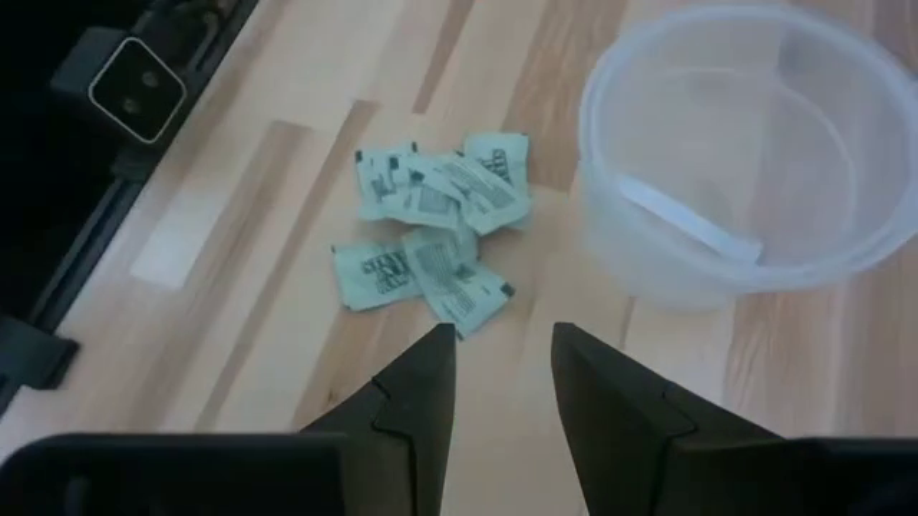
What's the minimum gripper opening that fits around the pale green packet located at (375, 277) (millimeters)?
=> Approximately 36 millimeters
